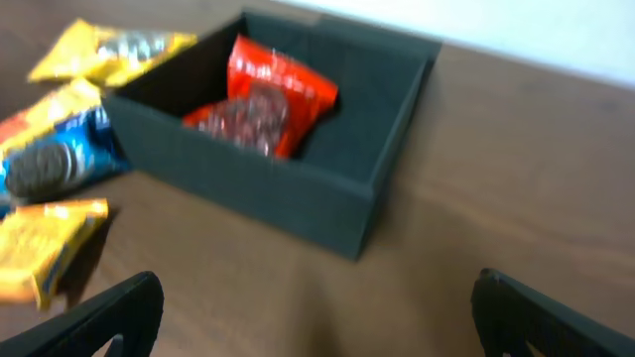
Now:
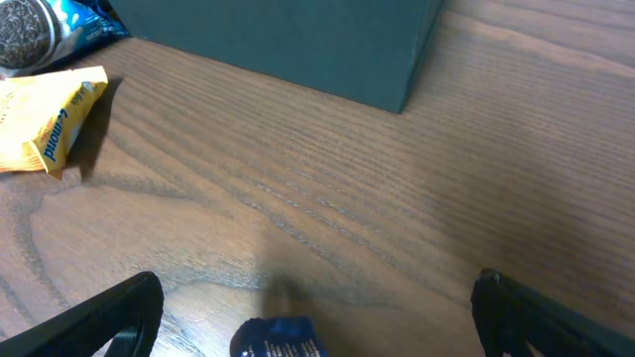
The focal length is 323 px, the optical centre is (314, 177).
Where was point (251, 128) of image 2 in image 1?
[229, 268]
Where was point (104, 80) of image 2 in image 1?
[105, 212]
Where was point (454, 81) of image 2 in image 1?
[401, 236]
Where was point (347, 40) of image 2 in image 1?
[315, 211]
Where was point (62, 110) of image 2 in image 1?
[64, 244]
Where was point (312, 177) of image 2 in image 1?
[278, 319]
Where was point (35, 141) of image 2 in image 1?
[36, 276]
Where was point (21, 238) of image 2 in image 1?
out of view
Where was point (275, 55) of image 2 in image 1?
[256, 207]
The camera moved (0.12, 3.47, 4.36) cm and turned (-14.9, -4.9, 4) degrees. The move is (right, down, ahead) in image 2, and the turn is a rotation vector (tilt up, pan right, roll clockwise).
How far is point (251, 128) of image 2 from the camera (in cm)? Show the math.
In image 1: (229, 268)
Lens distortion: small
Without the rotation = (229, 268) rotated by (14.9, 4.9, -4) degrees = (264, 185)
Disparity in y = 185 - 128 = 57 px
Pixels from centre = 185 - 177 = 8 px
Depth = (focal length × move down - pixels from centre × move ahead) / disparity = (323 × 3.47 - 8 × 4.36) / 57 = (1120.81 - 34.88) / 57 = 1085.93 / 57 = 19.1 cm
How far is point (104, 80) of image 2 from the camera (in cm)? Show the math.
In image 1: (105, 212)
Lens distortion: small
Without the rotation = (105, 212) rotated by (14.9, 4.9, -4) degrees = (142, 141)
Disparity in y = 141 - 80 = 61 px
Pixels from centre = 141 - 177 = -36 px
Depth = (focal length × move down - pixels from centre × move ahead) / disparity = (323 × 3.47 - (-36) × 4.36) / 61 = (1120.81 - (-156.96)) / 61 = 1277.77 / 61 = 20.9 cm
